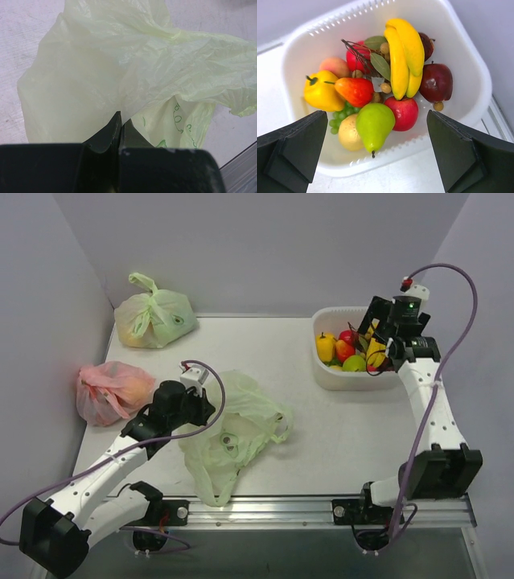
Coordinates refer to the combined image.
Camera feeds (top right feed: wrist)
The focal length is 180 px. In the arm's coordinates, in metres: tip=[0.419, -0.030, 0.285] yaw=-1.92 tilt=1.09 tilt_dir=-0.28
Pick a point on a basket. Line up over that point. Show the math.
Basket: pixel (407, 143)
Where the gripper would land: (386, 121)
Offset right in the image ≈ 0.033 m
Offset up in the image ≈ -0.035 m
Image right, in the arm's axes = (cos(yaw), sin(yaw)) = (cos(-1.92), sin(-1.92)) = (-0.342, -0.940)
Image up, in the arm's axes = (-sin(yaw), cos(yaw)) = (0.940, -0.342)
Move = offset right · image right + offset up · image up = 0.033 · (-0.342, -0.940) + (-0.035) · (0.940, -0.342) = (-0.044, -0.019) m
Goal = tip + move = (0.419, -0.030) + (-0.044, -0.019) = (0.375, -0.049) m
Distance to move = √((-0.044)² + (-0.019)²) = 0.048 m
Already lined up (within 0.02 m)? 0.048 ≥ 0.02, so no
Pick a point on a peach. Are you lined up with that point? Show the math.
Peach: pixel (336, 66)
Where the gripper would land: (386, 121)
Offset right in the image ≈ -0.116 m
Offset up in the image ≈ 0.125 m
Image right, in the arm's axes = (cos(yaw), sin(yaw)) = (cos(-1.92), sin(-1.92)) = (-0.342, -0.940)
Image up, in the arm's axes = (-sin(yaw), cos(yaw)) = (0.940, -0.342)
Move = offset right · image right + offset up · image up = -0.116 · (-0.342, -0.940) + 0.125 · (0.940, -0.342) = (0.157, 0.066) m
Goal = tip + move = (0.419, -0.030) + (0.157, 0.066) = (0.576, 0.036) m
Distance to move = √(0.157² + 0.066²) = 0.170 m
Lined up (within 0.02 m)? 0.170 ≥ 0.02, so no
